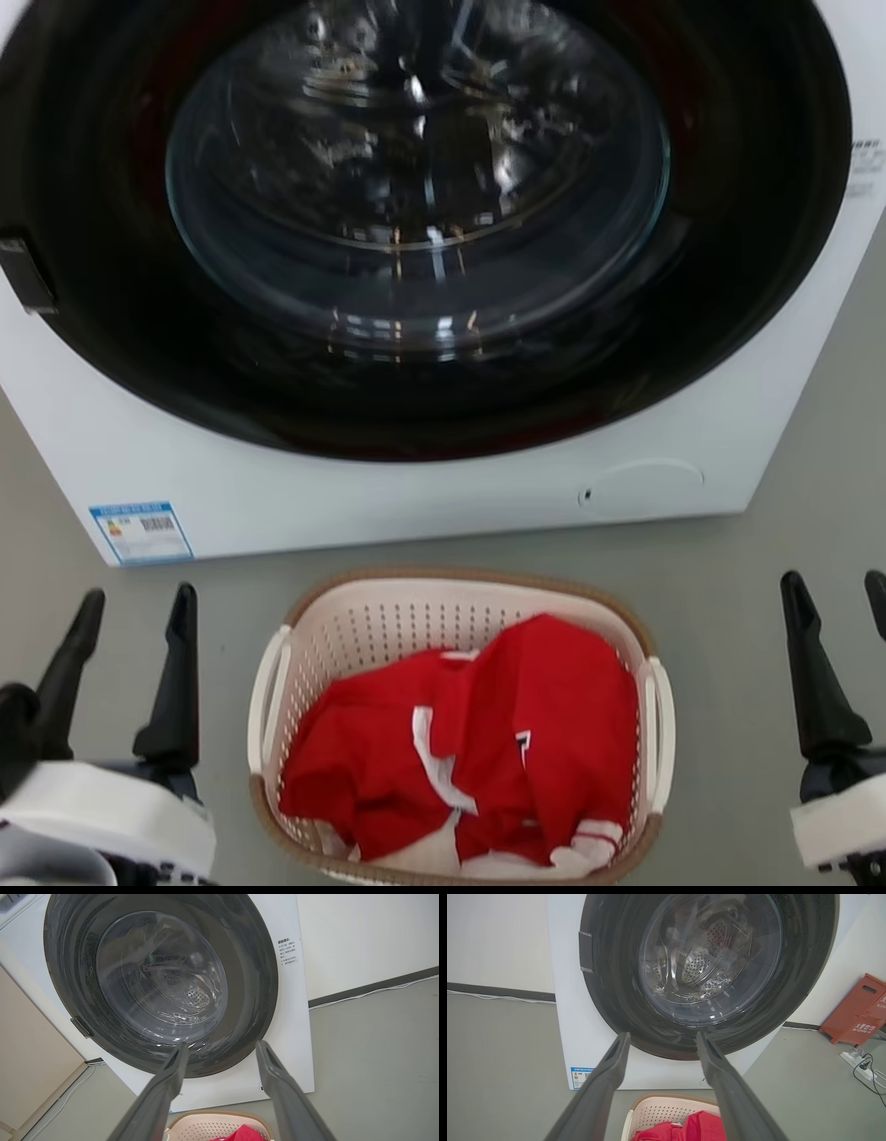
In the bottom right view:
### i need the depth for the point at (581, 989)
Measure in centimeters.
32.5 centimeters.

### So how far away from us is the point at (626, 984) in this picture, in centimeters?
32.6 centimeters.

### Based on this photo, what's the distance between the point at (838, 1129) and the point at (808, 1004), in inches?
27.5 inches.

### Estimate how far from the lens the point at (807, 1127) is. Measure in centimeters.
60.4 centimeters.

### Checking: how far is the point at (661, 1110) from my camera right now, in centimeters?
45.2 centimeters.

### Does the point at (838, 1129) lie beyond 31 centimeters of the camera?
Yep.

